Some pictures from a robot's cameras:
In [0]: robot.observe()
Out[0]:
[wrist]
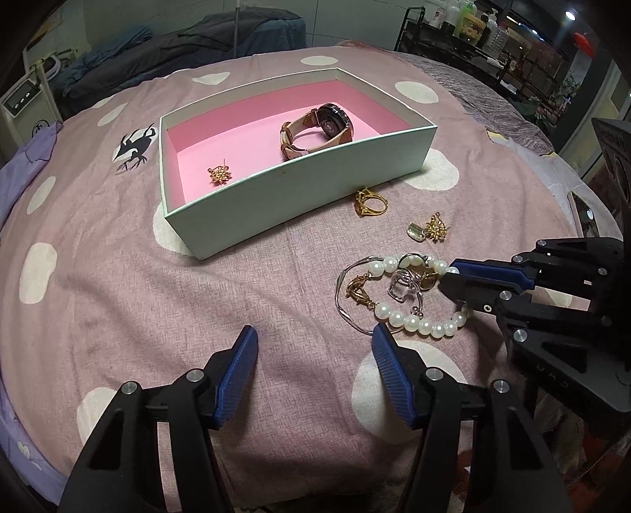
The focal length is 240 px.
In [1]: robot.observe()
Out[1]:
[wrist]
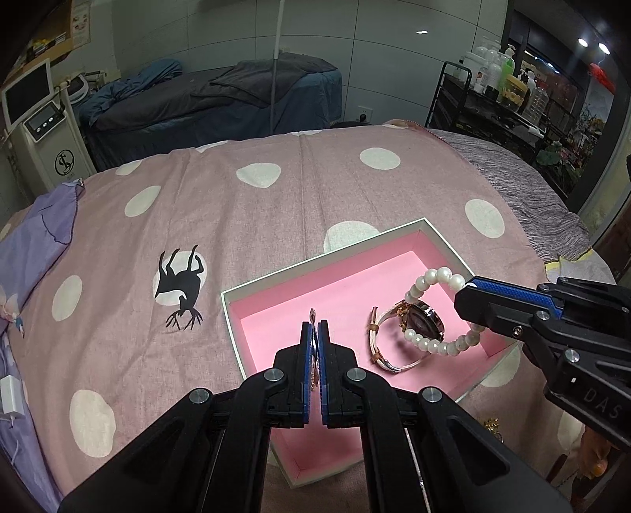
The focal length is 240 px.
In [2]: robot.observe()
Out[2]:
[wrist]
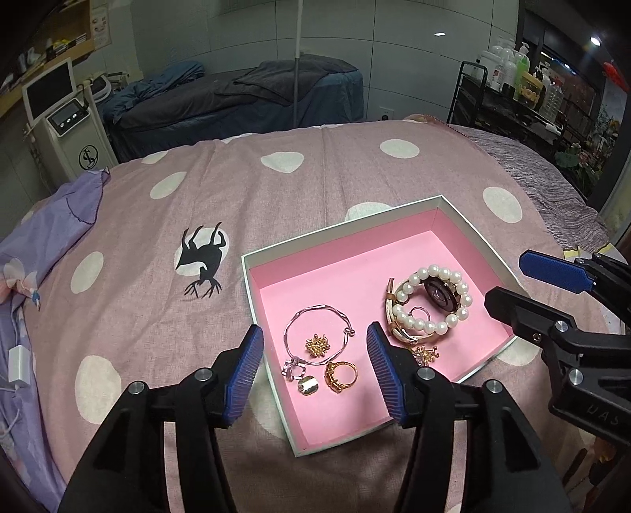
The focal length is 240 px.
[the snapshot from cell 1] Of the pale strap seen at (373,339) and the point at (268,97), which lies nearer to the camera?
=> The pale strap seen at (373,339)
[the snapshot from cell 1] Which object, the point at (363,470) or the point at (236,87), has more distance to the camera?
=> The point at (236,87)
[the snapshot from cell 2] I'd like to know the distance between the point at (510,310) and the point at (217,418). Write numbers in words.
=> Fourteen centimetres
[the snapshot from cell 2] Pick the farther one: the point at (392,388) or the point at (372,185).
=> The point at (372,185)
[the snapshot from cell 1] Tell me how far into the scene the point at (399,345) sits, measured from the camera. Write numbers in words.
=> Twenty centimetres
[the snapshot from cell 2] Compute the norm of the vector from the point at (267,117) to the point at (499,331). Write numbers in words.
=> Ninety centimetres
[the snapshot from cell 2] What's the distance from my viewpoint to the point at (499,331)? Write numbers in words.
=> Seventeen centimetres
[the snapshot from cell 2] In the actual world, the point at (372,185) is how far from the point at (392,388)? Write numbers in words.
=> Twenty-seven centimetres
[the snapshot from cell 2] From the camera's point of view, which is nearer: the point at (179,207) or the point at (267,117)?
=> The point at (179,207)
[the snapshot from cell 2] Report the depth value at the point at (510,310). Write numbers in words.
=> Nine centimetres
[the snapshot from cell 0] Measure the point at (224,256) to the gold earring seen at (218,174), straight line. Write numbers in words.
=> Eight centimetres
